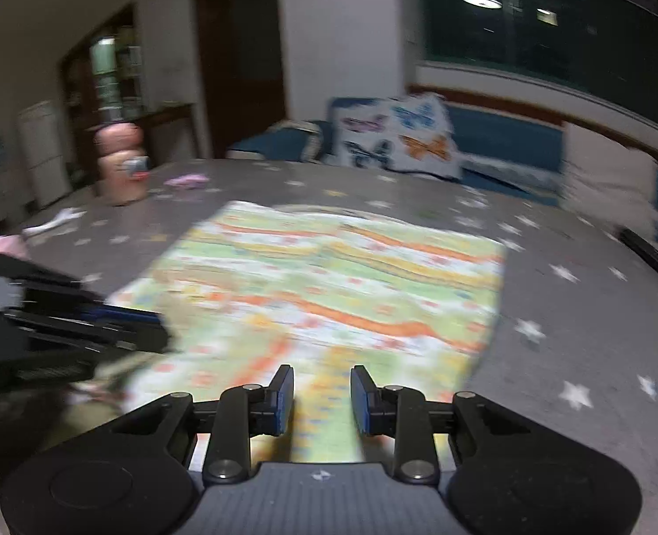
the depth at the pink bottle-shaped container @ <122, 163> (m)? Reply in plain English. The camera is 0.483 metres from the pink bottle-shaped container @ <122, 163>.
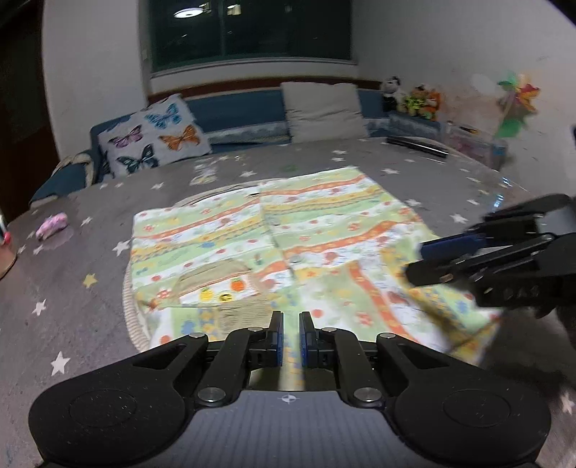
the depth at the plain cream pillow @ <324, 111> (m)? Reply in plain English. The camera is 1.665 metres from the plain cream pillow @ <324, 111>.
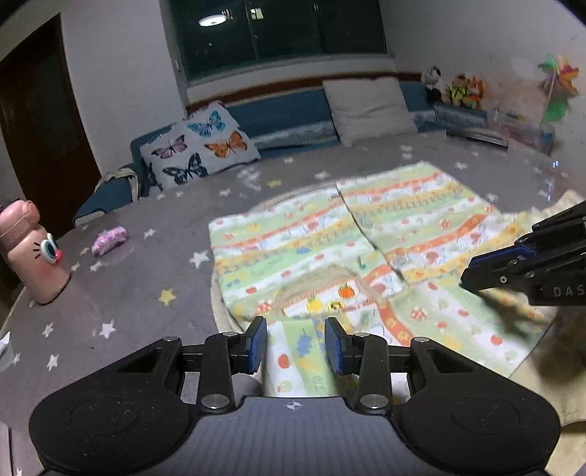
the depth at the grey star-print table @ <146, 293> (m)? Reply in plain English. The camera is 0.258 metres from the grey star-print table @ <146, 293>.
